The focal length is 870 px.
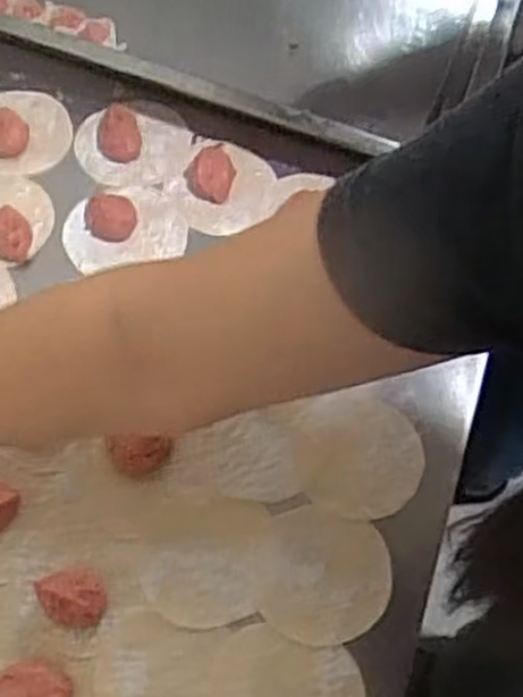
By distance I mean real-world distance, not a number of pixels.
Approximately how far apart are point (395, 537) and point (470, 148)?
33.8cm

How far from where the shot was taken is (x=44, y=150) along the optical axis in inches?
25.56

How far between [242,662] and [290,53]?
1.534 feet

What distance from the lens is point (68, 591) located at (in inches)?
19.69

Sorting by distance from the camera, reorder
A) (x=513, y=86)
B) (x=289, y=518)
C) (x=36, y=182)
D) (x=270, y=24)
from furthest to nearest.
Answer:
(x=270, y=24)
(x=36, y=182)
(x=289, y=518)
(x=513, y=86)

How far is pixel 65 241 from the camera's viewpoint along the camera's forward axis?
0.63m

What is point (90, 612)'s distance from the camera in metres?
0.50

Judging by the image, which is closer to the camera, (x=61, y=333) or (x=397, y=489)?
(x=61, y=333)

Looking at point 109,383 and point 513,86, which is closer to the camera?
point 513,86

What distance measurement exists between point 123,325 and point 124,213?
27.6 cm

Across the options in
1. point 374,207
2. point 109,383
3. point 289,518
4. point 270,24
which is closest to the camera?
point 374,207

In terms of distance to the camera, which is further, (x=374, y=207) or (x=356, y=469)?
(x=356, y=469)

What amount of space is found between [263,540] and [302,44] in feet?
1.33

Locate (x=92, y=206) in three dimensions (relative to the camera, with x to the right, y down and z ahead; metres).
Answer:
(-0.121, -0.102, 0.619)

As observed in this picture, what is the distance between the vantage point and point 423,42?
724mm

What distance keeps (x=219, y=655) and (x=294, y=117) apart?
357 millimetres

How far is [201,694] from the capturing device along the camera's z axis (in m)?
0.50

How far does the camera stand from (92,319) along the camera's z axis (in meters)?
0.36

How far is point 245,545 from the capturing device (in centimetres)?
53.9

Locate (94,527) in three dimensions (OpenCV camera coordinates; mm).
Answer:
(-101, 108, 536)

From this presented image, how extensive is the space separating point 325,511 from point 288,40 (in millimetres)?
389

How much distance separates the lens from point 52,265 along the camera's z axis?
1.997 feet

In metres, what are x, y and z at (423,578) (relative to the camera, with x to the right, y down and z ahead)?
(0.099, 0.139, 0.540)
